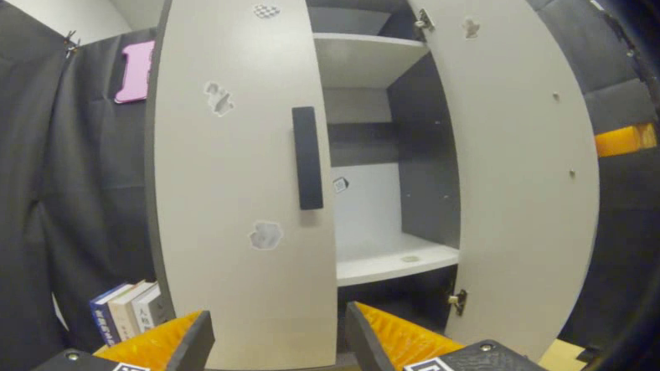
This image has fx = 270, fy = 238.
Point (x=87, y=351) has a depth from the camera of 23.2 inches.
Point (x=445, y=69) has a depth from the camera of 16.4 inches.
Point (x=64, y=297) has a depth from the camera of 22.6 inches.
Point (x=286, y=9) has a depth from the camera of 14.8 inches.
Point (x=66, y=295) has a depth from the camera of 22.9 inches.
